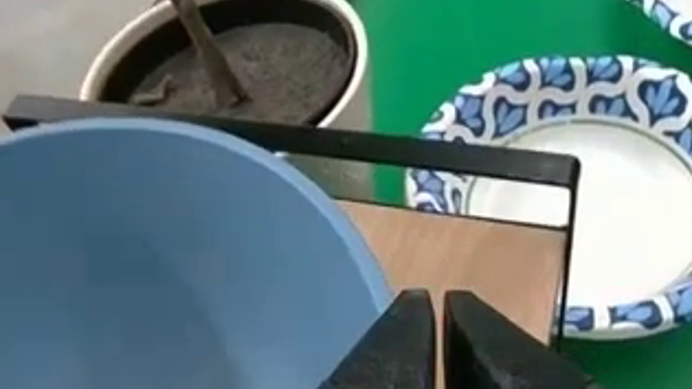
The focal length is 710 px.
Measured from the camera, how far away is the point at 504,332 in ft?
0.288

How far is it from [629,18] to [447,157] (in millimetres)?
346

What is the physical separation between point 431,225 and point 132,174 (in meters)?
0.102

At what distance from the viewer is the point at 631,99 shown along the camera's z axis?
0.404 m

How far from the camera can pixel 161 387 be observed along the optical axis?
17.4 cm

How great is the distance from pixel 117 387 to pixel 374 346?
11.2 centimetres

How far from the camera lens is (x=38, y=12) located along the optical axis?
2242 millimetres

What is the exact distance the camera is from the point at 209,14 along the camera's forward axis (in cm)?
36.3

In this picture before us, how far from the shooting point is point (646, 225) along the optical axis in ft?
1.238

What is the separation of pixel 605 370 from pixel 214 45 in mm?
236

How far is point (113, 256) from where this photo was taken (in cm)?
17.3

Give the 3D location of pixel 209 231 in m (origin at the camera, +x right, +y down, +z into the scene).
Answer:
(-0.031, 0.009, 0.163)

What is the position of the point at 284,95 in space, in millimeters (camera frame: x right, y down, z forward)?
(-27, -44, 323)

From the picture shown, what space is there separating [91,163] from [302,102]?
0.158 meters

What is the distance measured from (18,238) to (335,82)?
0.168m

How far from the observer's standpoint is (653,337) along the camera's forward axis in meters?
0.342

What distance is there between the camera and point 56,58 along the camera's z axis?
207.1 cm

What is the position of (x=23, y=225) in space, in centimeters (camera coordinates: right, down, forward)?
(-7.5, 0.7, 16.7)
